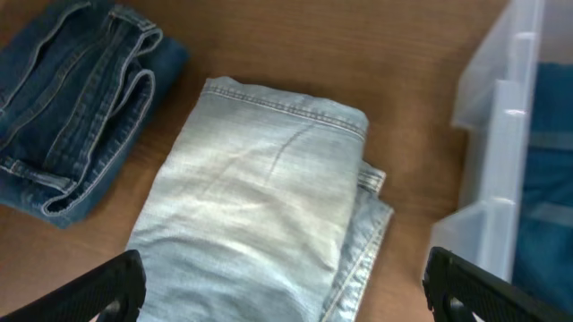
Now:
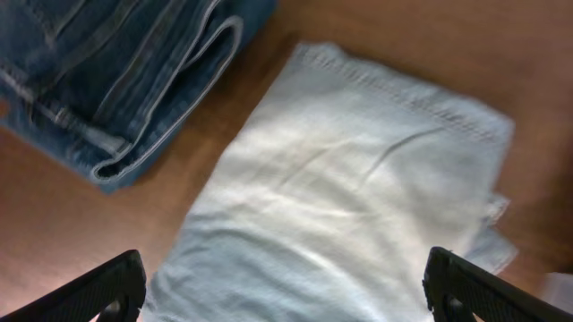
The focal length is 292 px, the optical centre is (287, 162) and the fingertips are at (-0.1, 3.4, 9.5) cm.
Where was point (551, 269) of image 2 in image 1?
[432, 222]
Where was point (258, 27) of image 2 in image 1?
[174, 72]
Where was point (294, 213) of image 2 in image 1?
[216, 213]
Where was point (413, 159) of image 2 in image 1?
[299, 152]
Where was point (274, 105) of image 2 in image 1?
[190, 130]
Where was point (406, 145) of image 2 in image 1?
[292, 142]
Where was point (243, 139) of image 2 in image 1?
[170, 162]
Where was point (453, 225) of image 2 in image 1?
[334, 198]
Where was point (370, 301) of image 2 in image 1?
[280, 272]
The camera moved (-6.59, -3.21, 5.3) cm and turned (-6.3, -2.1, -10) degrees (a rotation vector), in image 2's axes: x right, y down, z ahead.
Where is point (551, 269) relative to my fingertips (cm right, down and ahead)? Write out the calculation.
Same point in image 1: (432, 222)
Lens distortion: small
With the camera's turn undone = (432, 222) rotated by (6.3, 2.1, 10) degrees = (432, 215)
Shift in x = 432 - 551 = -119 px
Pixels from centre = 432 - 287 = 145 px
Depth = (focal length * move right - pixels from centre * move ahead) / shift = (292 * (-6.59) - 145 * 5.3) / (-119) = (-1924.28 - 768.5) / (-119) = -2692.78 / (-119) = 22.6 cm
Right of the camera ≈ 20.7 cm
Down from the camera ≈ 8.5 cm
Offset = (right, down, depth) - fingertips = (20.7, 8.5, 22.6) - (-0.1, 3.4, 9.5) = (20.8, 5.1, 13.1) cm
Between the fingers? no
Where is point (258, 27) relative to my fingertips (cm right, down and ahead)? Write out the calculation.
Same point in image 1: (174, 72)
Lens distortion: small
With the camera's turn undone = (174, 72) rotated by (6.3, 2.1, 10) degrees = (202, 19)
Shift in x = 202 - 258 = -56 px
Pixels from centre = 202 - 287 = -85 px
Depth = (focal length * move right - pixels from centre * move ahead) / shift = (292 * (-6.59) - (-85) * 5.3) / (-56) = (-1924.28 - (-450.5)) / (-56) = -1473.78 / (-56) = 26.3 cm
Right of the camera = (x - centre x) * depth / focal length = (258 - 287) * 26.3 / 292 = -2.6 cm
Down from the camera = (y - centre y) * depth / focal length = (27 - 162) * 26.3 / 292 = -12.2 cm
Offset = (right, down, depth) - fingertips = (-2.6, -12.2, 26.3) - (-0.1, 3.4, 9.5) = (-2.5, -15.6, 16.8) cm
Between the fingers? no
